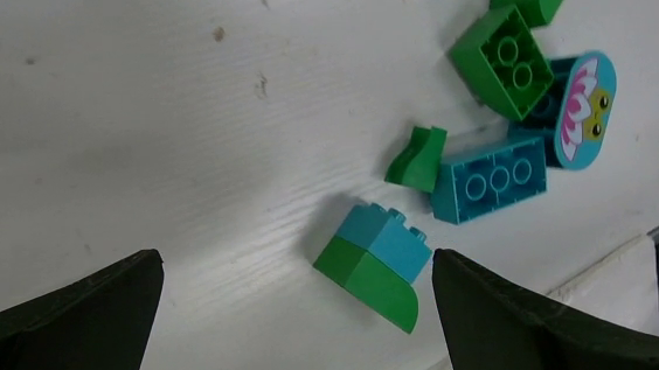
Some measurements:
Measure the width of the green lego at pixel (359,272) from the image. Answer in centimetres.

Roughly 1.9cm.

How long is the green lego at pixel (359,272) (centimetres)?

Roughly 5.4cm.

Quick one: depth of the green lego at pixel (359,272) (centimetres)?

Roughly 19.9cm.

